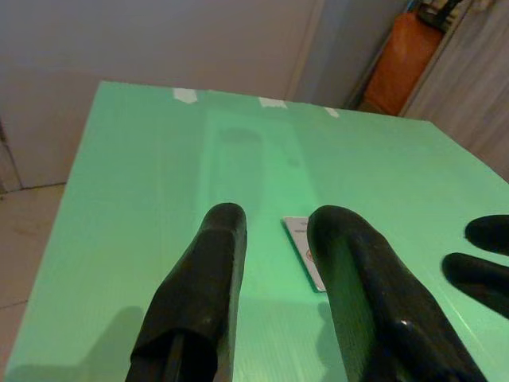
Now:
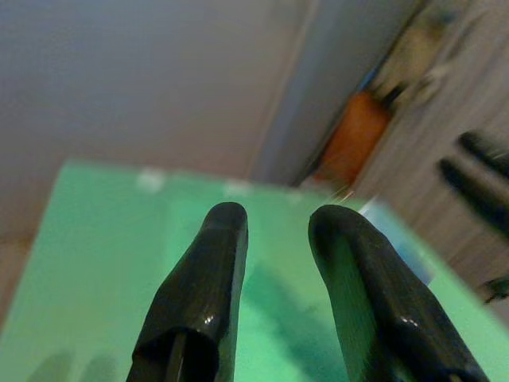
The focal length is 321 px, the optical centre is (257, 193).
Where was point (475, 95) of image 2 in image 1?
out of view
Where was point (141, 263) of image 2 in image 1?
[180, 163]
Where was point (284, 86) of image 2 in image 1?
[321, 9]
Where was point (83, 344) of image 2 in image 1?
[130, 222]
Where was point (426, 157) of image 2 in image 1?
[487, 71]
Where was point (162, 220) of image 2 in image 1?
[199, 129]
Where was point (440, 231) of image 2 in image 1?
[501, 154]
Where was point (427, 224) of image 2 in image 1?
[486, 146]
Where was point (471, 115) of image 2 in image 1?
out of view
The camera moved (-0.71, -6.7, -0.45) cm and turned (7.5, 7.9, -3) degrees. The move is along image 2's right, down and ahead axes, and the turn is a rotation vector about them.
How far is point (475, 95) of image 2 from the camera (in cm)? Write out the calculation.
Same point in image 1: out of view, so can't triangulate
Estimated depth ~ 81.0 cm
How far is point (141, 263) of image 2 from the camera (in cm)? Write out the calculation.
Same point in image 1: (180, 163)
Lens distortion: small
Without the rotation = (180, 163) rotated by (-7.5, -7.9, 3) degrees = (132, 199)
Disparity in y = 199 - 263 = -64 px
Pixels from centre = 199 - 193 = 6 px
Depth = (focal length * move down - pixels from centre * move ahead) / disparity = (321 * (-6.7) - 6 * (-0.45)) / (-64) = (-2150.7 - (-2.7)) / (-64) = -2148 / (-64) = 33.6 cm
